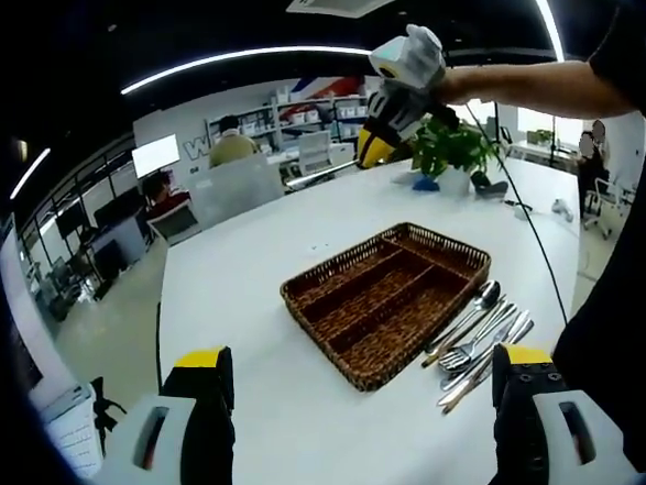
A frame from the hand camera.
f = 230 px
Measured from the camera, the spot at (532, 316) sits behind the spot at (297, 434) by 0.05 meters.
For the spot at (461, 420) versus the spot at (256, 343), closer to the camera is the spot at (461, 420).
Depth-wise, the spot at (477, 143) exceeds the spot at (504, 237) by 0.11 meters.
The spot at (411, 289) is at a depth of 0.38 meters.
